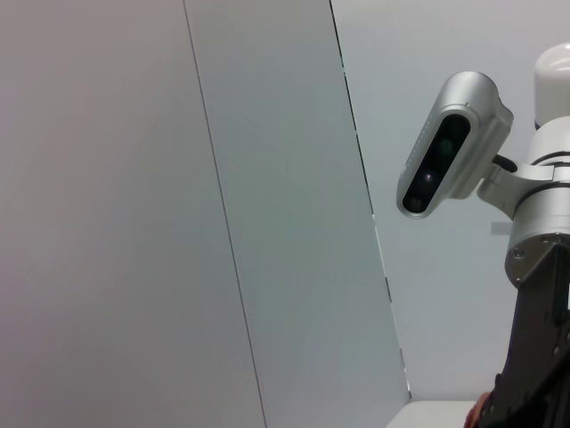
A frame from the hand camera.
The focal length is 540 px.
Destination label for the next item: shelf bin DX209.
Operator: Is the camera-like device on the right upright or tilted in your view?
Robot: Tilted to one side
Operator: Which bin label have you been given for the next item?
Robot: The next item should go to bin DX209.
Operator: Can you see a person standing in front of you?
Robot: No, nobody is in view.
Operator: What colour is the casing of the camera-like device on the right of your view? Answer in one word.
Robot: Silver
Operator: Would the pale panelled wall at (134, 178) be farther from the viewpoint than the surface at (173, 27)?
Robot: no
